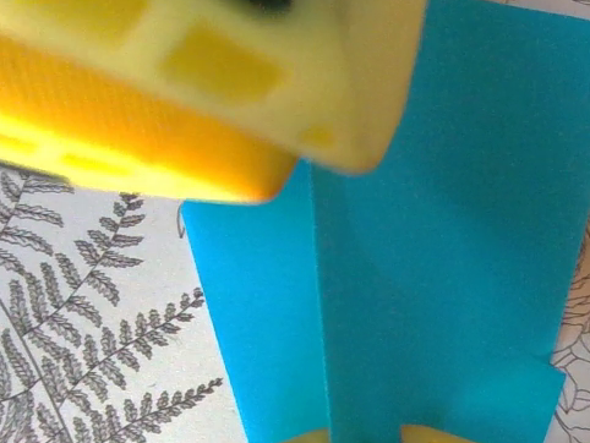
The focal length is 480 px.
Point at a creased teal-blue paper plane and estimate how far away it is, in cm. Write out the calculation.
Position in the image: (393, 297)
Edges: (188, 230), (562, 307)
Size in pixels = √((562 − 188)² + (307 − 230)²) = 382 px
Real size ≈ 9.3 cm
Depth = focal length × real size ÷ size in pixels = 480 × 9.3 ÷ 382 = 11.7 cm
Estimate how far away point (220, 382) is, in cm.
10.7
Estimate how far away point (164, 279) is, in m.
0.116
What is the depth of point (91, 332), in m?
0.112
